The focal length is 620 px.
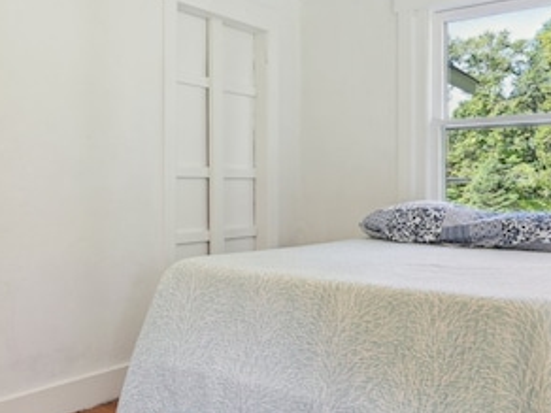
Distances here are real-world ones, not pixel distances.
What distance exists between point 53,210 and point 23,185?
0.18 meters

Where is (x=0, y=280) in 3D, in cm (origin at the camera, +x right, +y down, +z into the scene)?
(-110, 29, 248)

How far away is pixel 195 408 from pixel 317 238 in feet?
7.17

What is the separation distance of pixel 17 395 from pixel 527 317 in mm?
2039

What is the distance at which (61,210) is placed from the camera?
2702mm

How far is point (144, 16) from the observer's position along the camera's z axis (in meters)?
3.05

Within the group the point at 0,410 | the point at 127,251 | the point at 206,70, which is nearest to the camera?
the point at 0,410

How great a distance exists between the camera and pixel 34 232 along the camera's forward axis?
260 centimetres

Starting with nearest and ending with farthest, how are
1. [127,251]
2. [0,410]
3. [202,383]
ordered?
[202,383] < [0,410] < [127,251]

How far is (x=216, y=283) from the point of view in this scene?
2.04 m

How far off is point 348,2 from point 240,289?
2.54 m

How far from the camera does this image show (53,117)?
2.67 metres

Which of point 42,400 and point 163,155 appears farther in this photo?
point 163,155

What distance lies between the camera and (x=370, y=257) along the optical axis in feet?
8.01

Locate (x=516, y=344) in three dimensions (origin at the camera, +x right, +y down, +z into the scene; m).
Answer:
(0.55, 0.32, 1.45)

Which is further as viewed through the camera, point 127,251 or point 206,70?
point 206,70

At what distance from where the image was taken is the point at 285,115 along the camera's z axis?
158 inches

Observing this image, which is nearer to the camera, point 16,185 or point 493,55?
point 16,185

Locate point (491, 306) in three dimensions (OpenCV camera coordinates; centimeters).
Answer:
(51, 24, 151)

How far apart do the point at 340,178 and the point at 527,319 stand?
2.55 meters

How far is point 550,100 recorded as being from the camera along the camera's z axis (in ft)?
10.9

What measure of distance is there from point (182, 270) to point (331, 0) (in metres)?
2.49

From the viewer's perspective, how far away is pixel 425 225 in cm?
307
